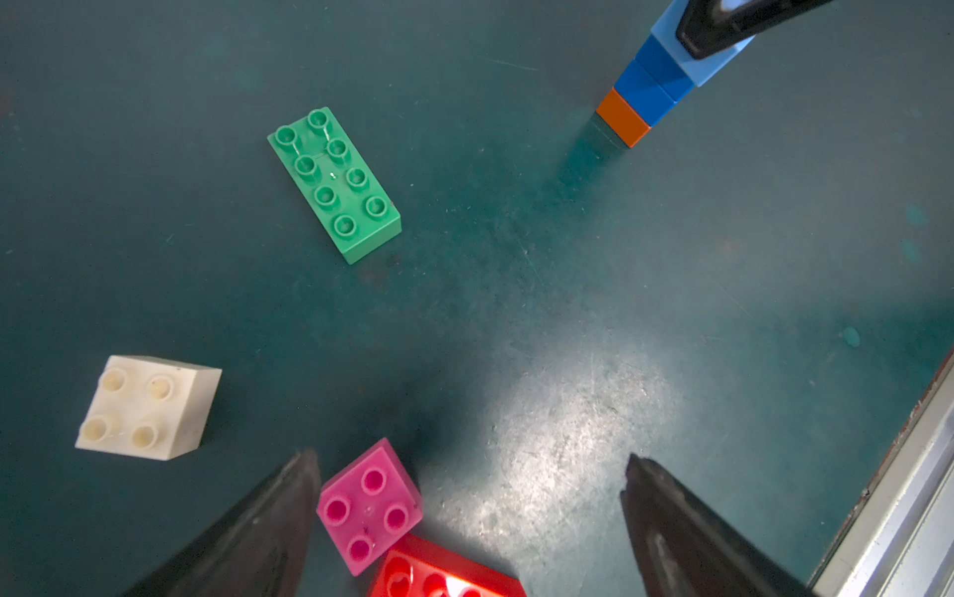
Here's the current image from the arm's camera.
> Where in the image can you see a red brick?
<443, 574>
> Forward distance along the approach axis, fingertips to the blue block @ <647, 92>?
Roughly 0.139 metres
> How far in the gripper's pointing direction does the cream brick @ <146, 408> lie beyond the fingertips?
Roughly 0.029 metres
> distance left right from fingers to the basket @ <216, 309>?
I'd need a view that shows the basket, and this one doesn't.
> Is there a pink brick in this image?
Yes
